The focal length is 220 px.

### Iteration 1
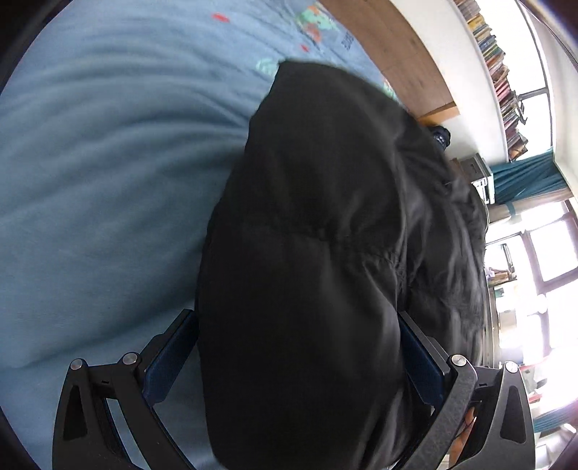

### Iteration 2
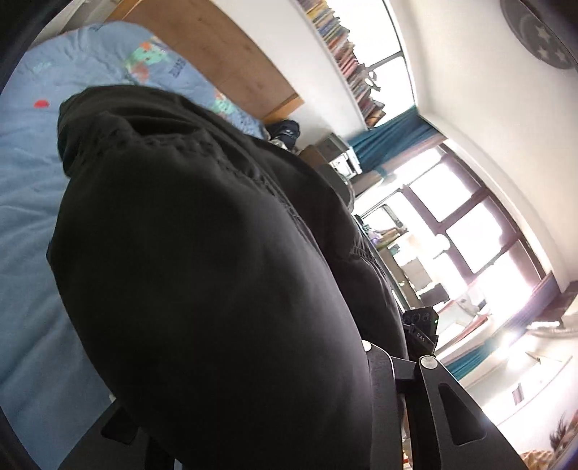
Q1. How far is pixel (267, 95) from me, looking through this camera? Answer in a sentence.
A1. The depth of pixel (267, 95) is 1423 millimetres.

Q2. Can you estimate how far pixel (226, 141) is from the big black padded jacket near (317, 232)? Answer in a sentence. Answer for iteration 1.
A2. The straight-line distance between the big black padded jacket near (317, 232) and pixel (226, 141) is 139 millimetres.

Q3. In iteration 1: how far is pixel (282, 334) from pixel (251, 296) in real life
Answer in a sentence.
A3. The 3D distance between pixel (251, 296) and pixel (282, 334) comes to 20 millimetres.

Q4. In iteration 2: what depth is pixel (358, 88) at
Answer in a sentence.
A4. By my estimate, pixel (358, 88) is 1658 millimetres from the camera.

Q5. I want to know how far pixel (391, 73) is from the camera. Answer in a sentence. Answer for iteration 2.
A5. The picture puts pixel (391, 73) at a depth of 1705 millimetres.

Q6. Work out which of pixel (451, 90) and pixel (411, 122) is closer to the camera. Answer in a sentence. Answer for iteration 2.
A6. Looking at pixel (451, 90) and pixel (411, 122), the camera sits closer to pixel (451, 90).

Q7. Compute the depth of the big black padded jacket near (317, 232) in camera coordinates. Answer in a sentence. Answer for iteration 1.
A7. The depth of the big black padded jacket near (317, 232) is 93 millimetres.

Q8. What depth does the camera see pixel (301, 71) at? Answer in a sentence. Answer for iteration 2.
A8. The z-distance from the camera to pixel (301, 71) is 1364 millimetres.

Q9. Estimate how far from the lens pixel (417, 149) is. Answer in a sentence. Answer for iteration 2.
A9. The range from the camera to pixel (417, 149) is 2063 millimetres.

